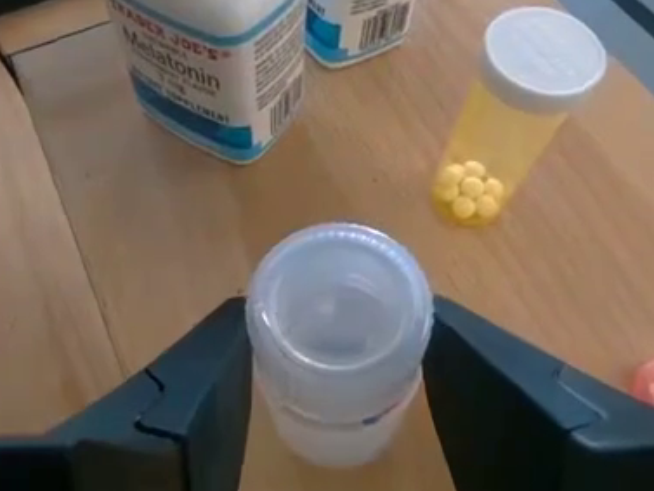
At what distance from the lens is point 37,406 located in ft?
0.92

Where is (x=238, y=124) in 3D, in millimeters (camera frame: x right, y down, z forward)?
(-25, -35, 157)

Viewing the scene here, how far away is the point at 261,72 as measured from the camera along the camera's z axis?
14.4 centimetres

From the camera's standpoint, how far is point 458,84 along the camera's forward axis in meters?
0.20

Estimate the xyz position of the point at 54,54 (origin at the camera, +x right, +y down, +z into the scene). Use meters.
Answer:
(-0.098, -0.069, 0.193)

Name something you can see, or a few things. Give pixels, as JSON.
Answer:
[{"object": "small clear bottle", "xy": [342, 318]}]

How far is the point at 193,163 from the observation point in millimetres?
176

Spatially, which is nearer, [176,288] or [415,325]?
[415,325]

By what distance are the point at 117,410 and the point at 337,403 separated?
41mm

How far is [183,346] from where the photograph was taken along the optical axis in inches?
3.21

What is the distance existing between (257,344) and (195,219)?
3.25 inches

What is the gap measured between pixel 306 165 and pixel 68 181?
0.07m

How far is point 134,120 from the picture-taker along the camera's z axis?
0.597 feet

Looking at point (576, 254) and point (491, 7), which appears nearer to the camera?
point (576, 254)

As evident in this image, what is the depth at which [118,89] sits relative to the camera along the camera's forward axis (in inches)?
7.36

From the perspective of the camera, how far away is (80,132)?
17.9cm

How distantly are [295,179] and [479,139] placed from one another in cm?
5.8

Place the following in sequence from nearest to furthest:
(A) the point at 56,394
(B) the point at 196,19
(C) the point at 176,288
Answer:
(B) the point at 196,19
(C) the point at 176,288
(A) the point at 56,394
